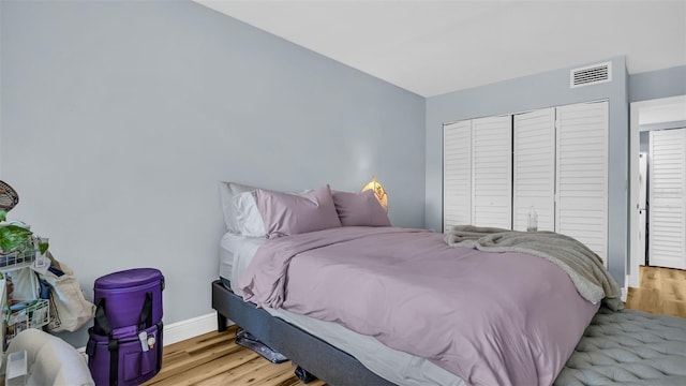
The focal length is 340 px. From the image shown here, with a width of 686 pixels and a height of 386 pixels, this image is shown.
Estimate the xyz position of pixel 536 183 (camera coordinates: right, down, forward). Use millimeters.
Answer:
(2304, -108, 4020)

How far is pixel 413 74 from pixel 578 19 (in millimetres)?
1641

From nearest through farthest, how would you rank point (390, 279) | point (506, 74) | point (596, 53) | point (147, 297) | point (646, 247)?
point (390, 279), point (147, 297), point (596, 53), point (506, 74), point (646, 247)

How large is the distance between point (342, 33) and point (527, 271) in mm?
2400

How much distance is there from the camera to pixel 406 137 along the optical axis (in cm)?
454

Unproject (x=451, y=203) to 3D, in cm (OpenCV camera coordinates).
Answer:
(151, 14, 470)

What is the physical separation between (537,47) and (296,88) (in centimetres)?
234

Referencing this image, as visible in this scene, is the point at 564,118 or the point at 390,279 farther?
the point at 564,118

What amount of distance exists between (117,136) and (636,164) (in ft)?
16.2

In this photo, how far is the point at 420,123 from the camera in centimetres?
483

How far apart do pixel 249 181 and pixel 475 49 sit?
8.17 feet

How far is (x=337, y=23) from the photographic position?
2.75 metres

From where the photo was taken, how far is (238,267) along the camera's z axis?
7.39 ft

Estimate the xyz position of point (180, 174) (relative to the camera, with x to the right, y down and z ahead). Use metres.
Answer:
(-1.15, -0.13, 2.39)

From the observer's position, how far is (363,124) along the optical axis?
385 cm

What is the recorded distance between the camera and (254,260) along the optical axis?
81.7 inches

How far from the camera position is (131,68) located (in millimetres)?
2168

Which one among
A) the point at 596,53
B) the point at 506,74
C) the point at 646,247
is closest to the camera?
the point at 596,53

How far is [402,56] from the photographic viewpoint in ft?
11.3

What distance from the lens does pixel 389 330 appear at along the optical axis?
4.30 ft

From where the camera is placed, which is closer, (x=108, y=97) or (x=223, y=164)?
(x=108, y=97)

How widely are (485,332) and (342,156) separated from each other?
2674 mm

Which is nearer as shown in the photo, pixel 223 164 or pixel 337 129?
pixel 223 164
